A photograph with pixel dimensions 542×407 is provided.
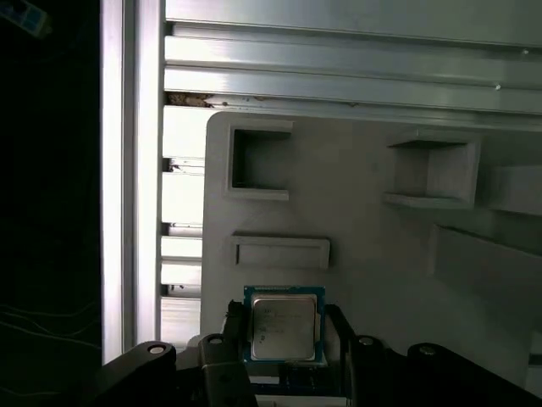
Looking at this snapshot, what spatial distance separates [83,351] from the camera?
109.9cm

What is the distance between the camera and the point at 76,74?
0.992m

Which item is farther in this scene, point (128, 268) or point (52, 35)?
point (52, 35)

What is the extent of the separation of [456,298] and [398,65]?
151 millimetres

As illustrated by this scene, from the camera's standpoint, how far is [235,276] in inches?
8.13

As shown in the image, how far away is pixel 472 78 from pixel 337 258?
0.139 metres

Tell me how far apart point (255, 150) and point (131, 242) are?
9.8 centimetres

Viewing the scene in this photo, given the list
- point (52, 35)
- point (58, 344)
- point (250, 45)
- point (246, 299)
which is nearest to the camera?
point (246, 299)

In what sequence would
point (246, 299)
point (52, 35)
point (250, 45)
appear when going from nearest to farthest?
point (246, 299), point (250, 45), point (52, 35)

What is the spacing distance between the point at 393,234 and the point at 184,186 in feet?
0.435

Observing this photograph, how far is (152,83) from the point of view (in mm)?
200

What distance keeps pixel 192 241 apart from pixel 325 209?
85mm

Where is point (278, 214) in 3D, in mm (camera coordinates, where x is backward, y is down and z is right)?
(-203, 3, 5)

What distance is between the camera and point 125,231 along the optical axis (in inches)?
8.24

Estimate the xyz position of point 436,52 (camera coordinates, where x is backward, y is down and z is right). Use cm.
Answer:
(-20.3, -9.6, 10.2)

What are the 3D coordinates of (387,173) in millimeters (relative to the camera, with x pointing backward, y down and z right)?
(-202, -22, 71)

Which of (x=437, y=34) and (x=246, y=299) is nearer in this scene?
(x=246, y=299)

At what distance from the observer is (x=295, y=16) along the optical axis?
19.8cm

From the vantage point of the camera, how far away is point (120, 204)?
20.7 cm

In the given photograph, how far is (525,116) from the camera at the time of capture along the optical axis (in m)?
0.209

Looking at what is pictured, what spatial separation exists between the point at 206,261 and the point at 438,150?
0.152m

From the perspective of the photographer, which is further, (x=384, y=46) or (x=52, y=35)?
(x=52, y=35)

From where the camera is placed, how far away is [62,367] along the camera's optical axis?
3.634 ft
